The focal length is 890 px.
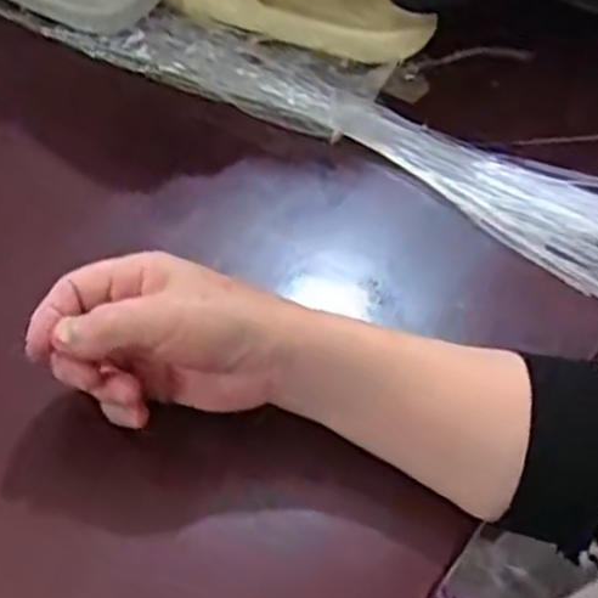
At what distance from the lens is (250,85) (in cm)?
60.1

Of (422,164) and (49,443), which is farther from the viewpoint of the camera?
(422,164)

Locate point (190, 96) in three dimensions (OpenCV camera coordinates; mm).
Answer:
(-75, -140, 612)

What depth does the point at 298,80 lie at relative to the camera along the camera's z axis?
59.9cm

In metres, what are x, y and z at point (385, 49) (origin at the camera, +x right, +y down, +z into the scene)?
(0.061, -0.177, 0.638)

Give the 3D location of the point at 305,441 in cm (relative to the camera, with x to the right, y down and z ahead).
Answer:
(0.3, 7.1, 44.3)

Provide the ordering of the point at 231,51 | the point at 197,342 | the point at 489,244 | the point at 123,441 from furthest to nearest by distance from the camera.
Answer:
the point at 231,51 → the point at 489,244 → the point at 123,441 → the point at 197,342

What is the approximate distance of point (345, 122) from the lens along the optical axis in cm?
58.7

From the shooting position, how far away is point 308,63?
0.608 m

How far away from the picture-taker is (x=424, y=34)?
64.0 cm

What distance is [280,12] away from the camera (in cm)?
64.4

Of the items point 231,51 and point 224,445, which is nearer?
point 224,445

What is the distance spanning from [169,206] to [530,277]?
23.6 centimetres

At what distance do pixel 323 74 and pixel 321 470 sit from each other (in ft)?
0.949

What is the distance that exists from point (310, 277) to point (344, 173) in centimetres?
7.3

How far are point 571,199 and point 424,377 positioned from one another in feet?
0.667

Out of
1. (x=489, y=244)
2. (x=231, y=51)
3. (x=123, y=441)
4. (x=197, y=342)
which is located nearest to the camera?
(x=197, y=342)

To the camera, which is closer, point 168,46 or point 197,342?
point 197,342

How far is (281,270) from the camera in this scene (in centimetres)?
60.3

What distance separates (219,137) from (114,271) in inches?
8.35

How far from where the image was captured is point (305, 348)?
414 millimetres

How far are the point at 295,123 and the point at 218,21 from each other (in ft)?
0.397

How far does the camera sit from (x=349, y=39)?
2.098ft
